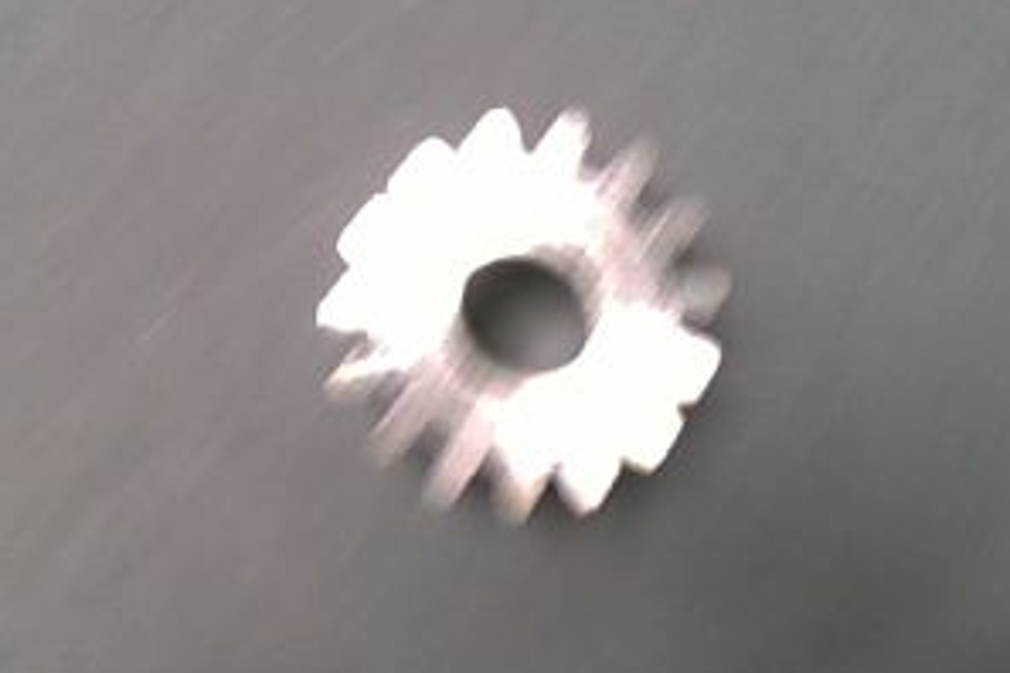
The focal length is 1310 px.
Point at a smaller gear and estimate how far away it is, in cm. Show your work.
Location: (484, 209)
Opposite edges: (388, 186), (668, 445)
Apparent size = √((668 − 388)² + (445 − 186)²) = 381 px
Physical size ≈ 4.4 cm
Distance from the camera = focal length × physical size / apparent size = 1310 × 4.4 / 381 = 15.1 cm
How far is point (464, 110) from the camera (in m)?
0.165
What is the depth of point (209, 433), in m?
0.170
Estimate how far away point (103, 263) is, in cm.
17.0
